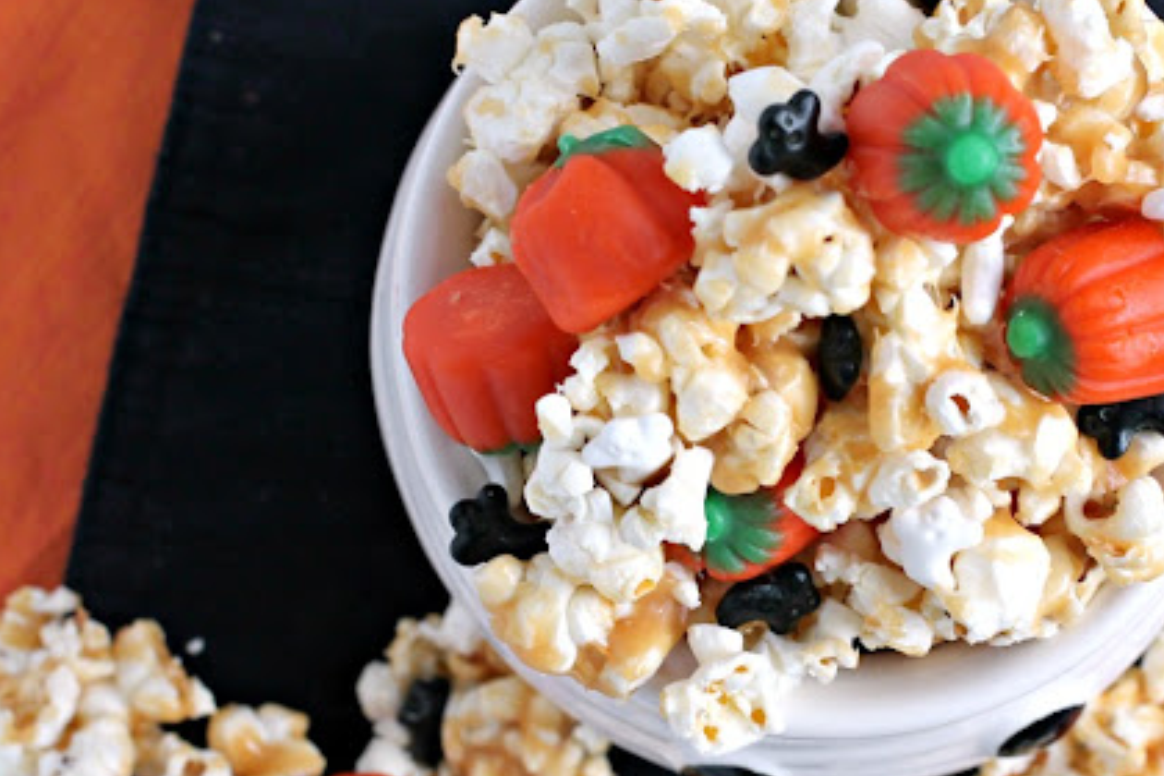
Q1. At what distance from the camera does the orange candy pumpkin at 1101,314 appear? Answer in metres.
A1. Roughly 0.291 m

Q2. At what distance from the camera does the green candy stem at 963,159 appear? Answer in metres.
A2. Roughly 0.282 m

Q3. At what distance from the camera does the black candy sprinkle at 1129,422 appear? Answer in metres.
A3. Roughly 0.305 m

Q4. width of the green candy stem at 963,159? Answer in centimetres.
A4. Roughly 1.3 cm

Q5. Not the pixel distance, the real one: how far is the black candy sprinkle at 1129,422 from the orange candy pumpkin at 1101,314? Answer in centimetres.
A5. Roughly 1.8 cm

